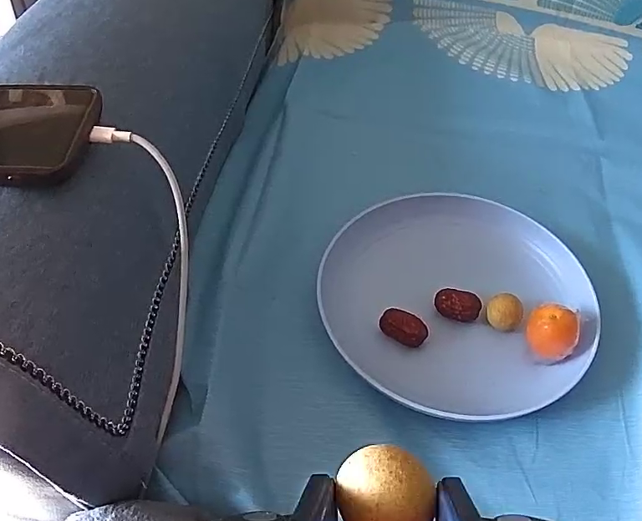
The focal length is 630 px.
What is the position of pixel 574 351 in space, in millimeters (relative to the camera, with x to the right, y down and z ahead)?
(171, 60, 394)

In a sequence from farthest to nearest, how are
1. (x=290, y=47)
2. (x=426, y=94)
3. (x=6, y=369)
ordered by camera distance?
(x=290, y=47)
(x=426, y=94)
(x=6, y=369)

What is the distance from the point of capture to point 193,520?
0.322 metres

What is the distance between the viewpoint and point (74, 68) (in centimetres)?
37.5

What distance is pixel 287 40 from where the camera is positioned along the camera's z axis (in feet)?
2.278

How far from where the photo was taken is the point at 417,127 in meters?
0.581

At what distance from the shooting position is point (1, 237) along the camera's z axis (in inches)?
11.25

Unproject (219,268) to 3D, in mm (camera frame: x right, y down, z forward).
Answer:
(-72, 5, 442)

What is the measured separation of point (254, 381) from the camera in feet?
1.262

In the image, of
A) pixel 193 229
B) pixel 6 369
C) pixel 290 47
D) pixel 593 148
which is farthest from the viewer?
pixel 290 47

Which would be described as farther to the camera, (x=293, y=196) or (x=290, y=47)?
(x=290, y=47)

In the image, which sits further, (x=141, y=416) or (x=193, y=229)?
(x=193, y=229)

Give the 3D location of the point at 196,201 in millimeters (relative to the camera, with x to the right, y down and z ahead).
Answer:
(-94, -45, 463)

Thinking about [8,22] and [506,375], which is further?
[8,22]

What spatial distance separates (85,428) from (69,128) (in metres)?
0.160

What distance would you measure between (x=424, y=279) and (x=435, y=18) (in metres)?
0.409

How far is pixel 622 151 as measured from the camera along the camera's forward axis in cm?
56.8

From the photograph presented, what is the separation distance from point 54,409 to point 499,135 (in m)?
0.467

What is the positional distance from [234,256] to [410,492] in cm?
33.3

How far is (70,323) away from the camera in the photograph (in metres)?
0.294

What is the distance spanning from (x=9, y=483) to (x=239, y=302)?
19.6cm

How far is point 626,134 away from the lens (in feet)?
1.917

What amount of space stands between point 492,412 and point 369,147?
0.276 m
